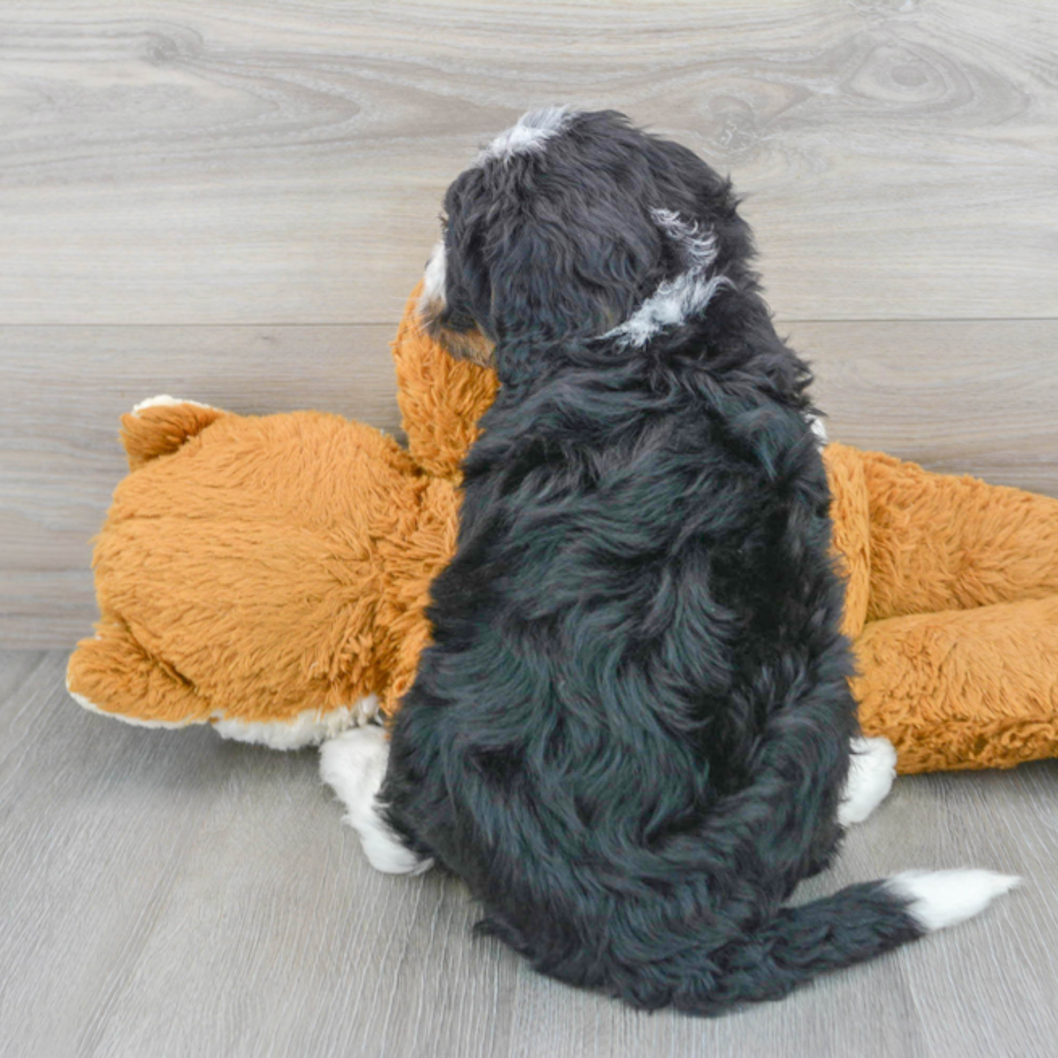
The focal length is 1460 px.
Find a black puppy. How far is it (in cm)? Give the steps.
Position in the image: (633, 601)
Edges: (575, 117), (685, 1008)
Size in the image = √((685 − 575)² + (1008 − 117)²) = 898 px
True size ≈ 33.4 cm
Depth = focal length × true size / size in the image = 1460 × 33.4 / 898 = 54.3 cm
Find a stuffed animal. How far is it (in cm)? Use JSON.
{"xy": [921, 551], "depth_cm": 70.7}
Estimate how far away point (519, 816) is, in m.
0.532
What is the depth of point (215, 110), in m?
0.690
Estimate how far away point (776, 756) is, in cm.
53.4
